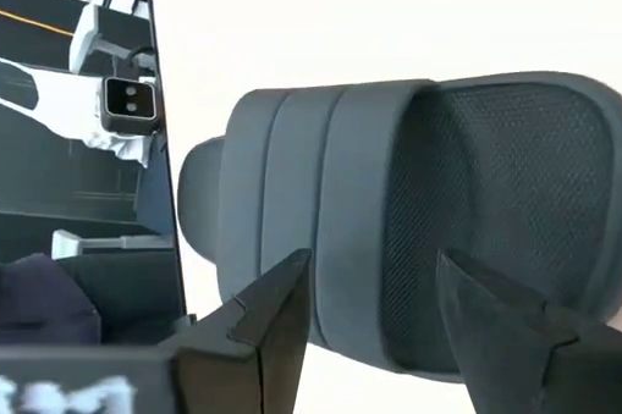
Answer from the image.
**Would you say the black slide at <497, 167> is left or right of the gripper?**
Right.

